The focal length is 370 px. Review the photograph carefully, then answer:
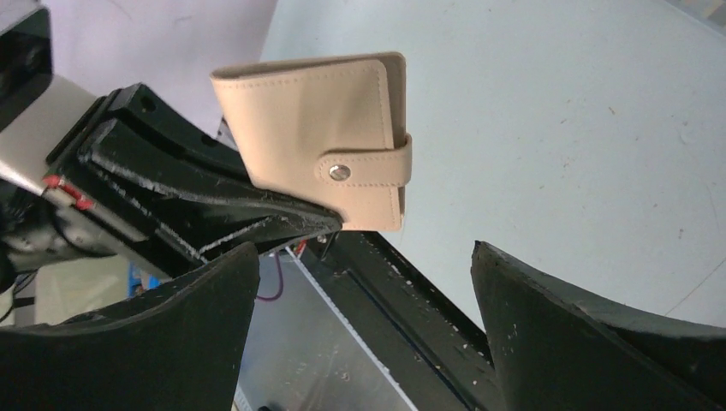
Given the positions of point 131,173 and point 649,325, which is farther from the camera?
point 131,173

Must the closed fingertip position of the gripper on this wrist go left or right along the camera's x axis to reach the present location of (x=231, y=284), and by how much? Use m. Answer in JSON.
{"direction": "left", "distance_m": 0.042}

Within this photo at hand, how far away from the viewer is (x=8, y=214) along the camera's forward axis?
192 millimetres

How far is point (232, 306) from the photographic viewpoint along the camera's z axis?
0.386 ft

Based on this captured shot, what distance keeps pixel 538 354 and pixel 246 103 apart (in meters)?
0.140

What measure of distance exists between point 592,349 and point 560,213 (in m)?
0.301

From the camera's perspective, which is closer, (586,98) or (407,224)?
(586,98)

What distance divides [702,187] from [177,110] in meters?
0.772

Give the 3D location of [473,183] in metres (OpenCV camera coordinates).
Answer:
(0.116, -0.025, 0.395)

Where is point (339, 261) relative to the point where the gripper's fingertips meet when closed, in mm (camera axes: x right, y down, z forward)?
(-38, 62, 386)

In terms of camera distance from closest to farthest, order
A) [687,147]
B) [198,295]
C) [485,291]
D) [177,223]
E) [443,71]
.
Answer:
[198,295]
[485,291]
[177,223]
[687,147]
[443,71]

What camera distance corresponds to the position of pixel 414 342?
0.447 m

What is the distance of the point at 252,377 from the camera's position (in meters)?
0.709

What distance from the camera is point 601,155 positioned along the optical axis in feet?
1.030

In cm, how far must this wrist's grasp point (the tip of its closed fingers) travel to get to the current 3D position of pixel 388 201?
5.2

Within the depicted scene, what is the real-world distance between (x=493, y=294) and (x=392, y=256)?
35.3cm

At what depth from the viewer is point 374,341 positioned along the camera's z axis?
0.489m

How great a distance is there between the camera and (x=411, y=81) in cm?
44.6

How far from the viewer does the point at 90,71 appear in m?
0.582

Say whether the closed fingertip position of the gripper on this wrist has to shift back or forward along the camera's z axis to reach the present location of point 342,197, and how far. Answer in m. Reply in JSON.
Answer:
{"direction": "forward", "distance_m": 0.046}

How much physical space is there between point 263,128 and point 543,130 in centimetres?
28.2

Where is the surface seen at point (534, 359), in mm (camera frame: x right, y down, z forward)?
(43, 39, 93)

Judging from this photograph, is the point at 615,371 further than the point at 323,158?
No

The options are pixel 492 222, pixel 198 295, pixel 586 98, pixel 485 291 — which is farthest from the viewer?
pixel 492 222

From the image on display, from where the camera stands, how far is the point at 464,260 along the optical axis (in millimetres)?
405

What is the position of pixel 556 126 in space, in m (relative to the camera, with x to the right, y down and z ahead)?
(0.175, -0.075, 0.338)

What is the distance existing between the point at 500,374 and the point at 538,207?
0.268 metres
